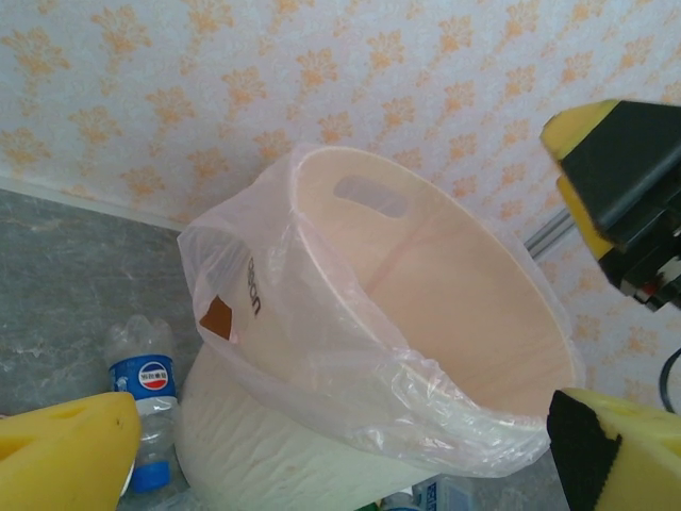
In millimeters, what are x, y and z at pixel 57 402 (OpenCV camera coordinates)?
(-255, 134, 381)

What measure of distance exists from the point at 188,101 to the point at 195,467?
0.42 meters

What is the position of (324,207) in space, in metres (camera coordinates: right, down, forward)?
(-0.011, -0.048, 0.405)

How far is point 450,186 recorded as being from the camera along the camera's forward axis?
747 mm

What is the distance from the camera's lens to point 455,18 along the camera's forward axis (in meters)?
0.53

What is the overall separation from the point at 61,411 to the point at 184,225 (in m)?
0.58

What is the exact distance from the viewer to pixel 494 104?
641mm

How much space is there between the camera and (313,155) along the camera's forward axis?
32.1 centimetres

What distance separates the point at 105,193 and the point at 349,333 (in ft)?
1.68

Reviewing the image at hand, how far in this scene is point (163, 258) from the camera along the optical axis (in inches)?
22.10

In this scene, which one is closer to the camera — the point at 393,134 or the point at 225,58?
the point at 225,58

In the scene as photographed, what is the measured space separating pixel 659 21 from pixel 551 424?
76.3 cm

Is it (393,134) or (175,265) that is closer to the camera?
(175,265)

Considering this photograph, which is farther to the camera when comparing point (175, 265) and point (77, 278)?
point (175, 265)

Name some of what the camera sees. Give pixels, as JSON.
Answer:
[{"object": "thin clear liner", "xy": [319, 351]}]

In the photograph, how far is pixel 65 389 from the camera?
391 millimetres

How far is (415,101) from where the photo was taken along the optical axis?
1.982ft

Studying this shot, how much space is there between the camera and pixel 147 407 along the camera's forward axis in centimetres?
37.1
